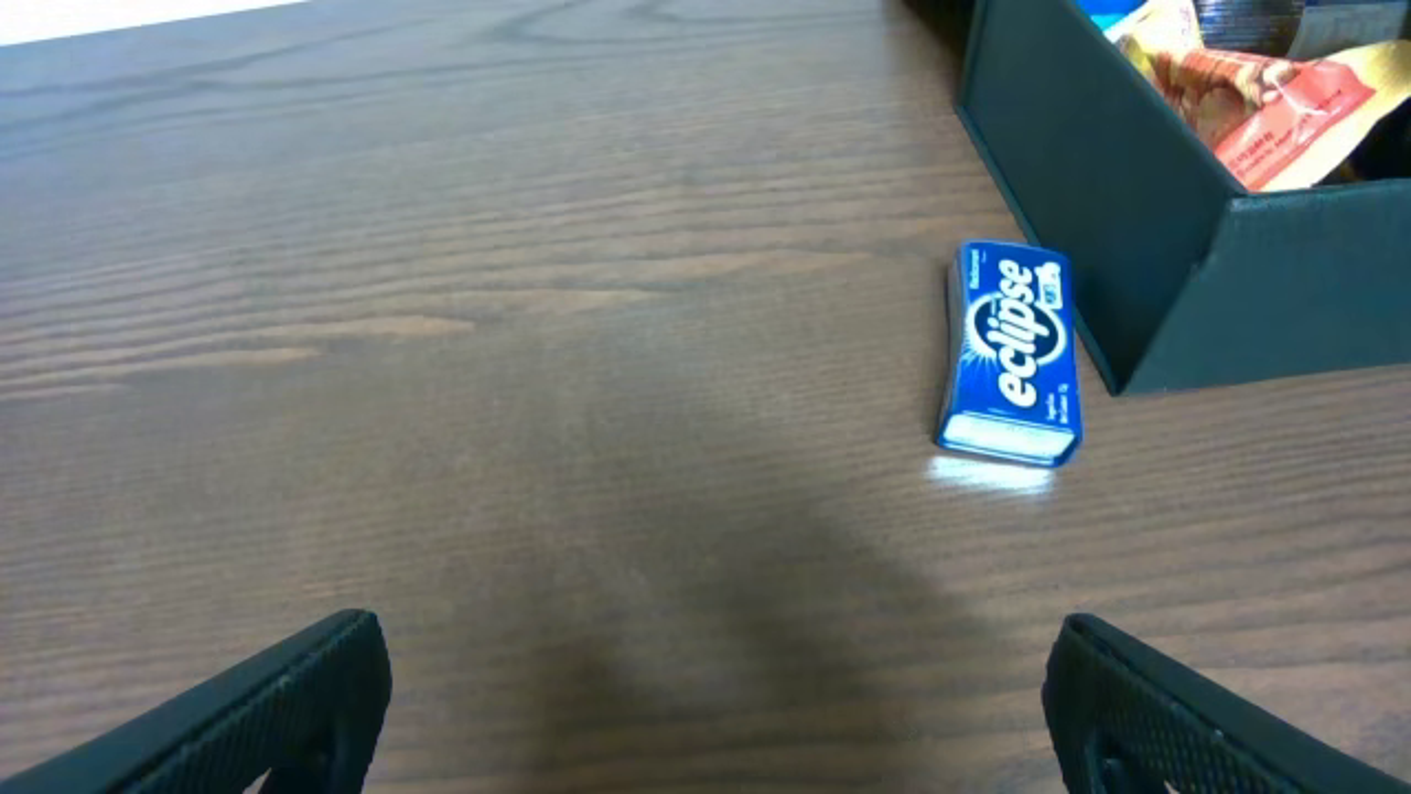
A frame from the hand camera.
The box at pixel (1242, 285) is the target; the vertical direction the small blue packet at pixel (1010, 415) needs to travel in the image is up.
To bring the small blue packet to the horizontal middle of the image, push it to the left.
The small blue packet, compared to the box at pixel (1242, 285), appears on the left side in the image.
